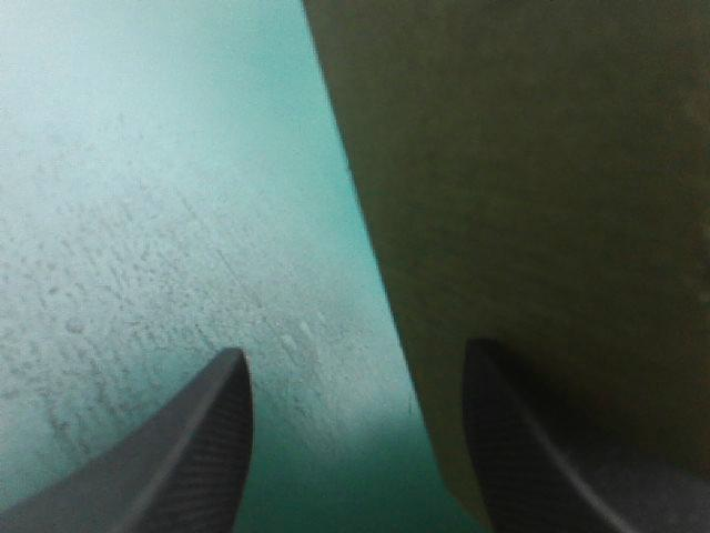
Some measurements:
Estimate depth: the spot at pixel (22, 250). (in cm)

Depth: 31.9 centimetres.

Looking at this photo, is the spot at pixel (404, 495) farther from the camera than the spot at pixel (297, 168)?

no

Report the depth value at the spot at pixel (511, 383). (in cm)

Depth: 9.4 centimetres.

